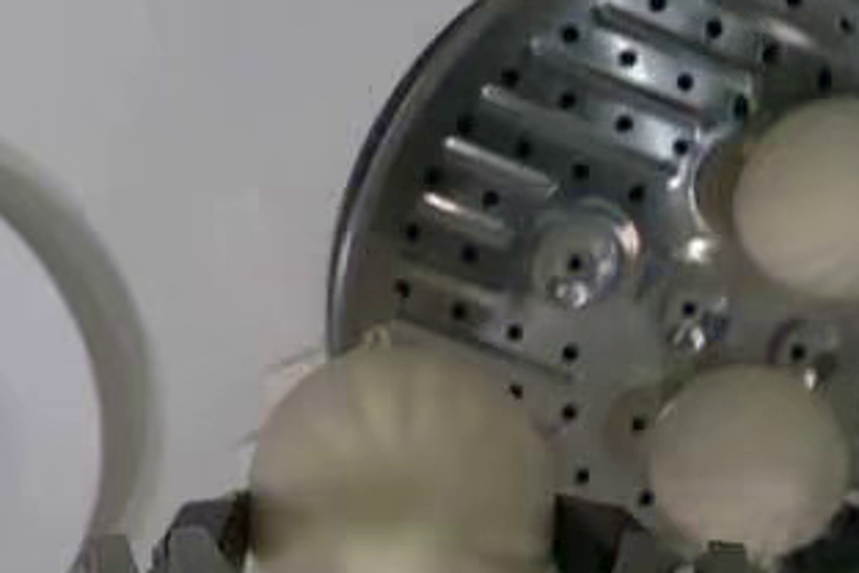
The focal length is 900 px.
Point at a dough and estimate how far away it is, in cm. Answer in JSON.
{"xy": [846, 191], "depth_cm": 32.0}
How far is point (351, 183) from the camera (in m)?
0.35
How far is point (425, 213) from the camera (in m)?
0.35
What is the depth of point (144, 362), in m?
0.51
